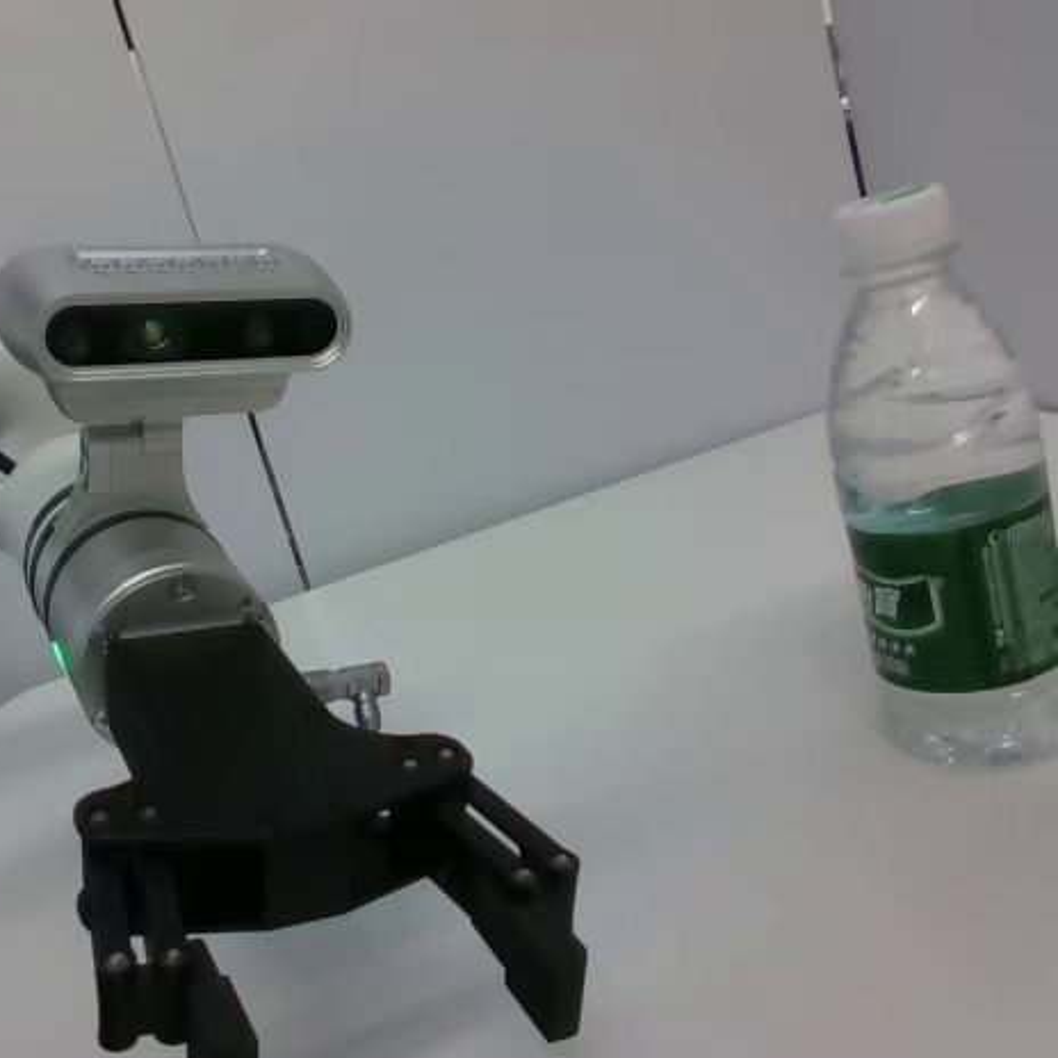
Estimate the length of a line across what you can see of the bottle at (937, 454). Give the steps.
True size ≈ 17.8 cm
Edge pixels: (898, 192), (984, 765)
Size in the image = sqrt((984 - 898)^2 + (765 - 192)^2) = 579 px
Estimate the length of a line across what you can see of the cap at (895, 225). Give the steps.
True size ≈ 1.9 cm
Edge pixels: (888, 194), (905, 261)
Size in the image = sqrt((905 - 888)^2 + (261 - 194)^2) = 69 px
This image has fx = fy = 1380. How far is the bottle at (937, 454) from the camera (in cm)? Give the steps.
Depth = focal length * true size / size in the image = 1380 * 17.8 / 579 = 42.4 cm
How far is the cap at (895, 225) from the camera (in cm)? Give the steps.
Depth = focal length * true size / size in the image = 1380 * 1.9 / 69 = 38.0 cm
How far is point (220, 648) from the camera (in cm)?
36.5
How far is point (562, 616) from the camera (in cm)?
67.8
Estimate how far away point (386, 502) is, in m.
0.856
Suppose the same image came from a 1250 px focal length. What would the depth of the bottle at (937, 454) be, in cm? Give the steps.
Depth = focal length * true size / size in the image = 1250 * 17.8 / 579 = 38.4 cm
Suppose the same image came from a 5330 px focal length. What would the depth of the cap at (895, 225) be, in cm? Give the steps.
Depth = focal length * true size / size in the image = 5330 * 1.9 / 69 = 146.8 cm
